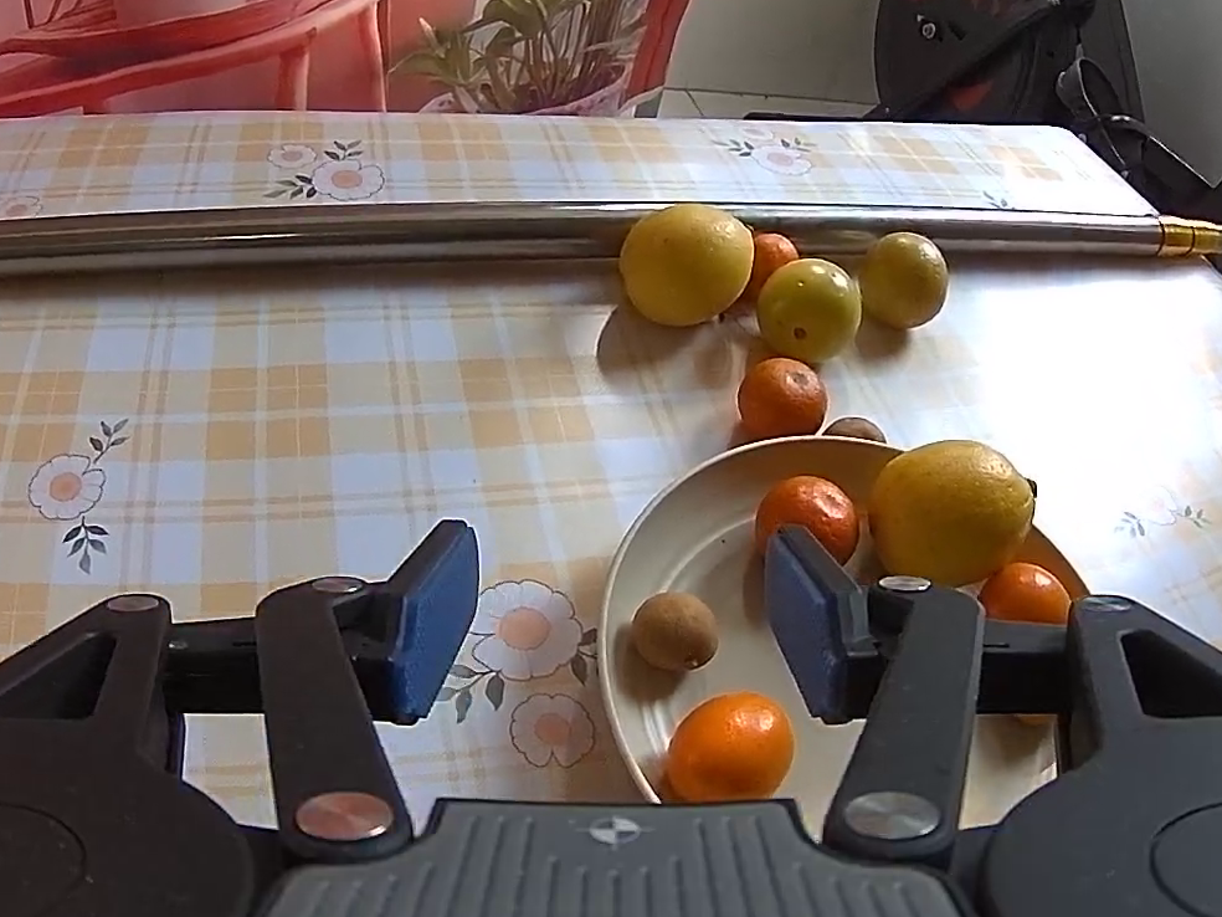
> If told to leave out the wider object, which of the lemon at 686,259 or the small brown fruit at 672,629 would you keep?
the small brown fruit
> Suppose the small brown fruit at 672,629 exactly fills one box and the lemon exactly fills another. Which box holds the lemon, the bigger box or the smaller box?
the bigger box
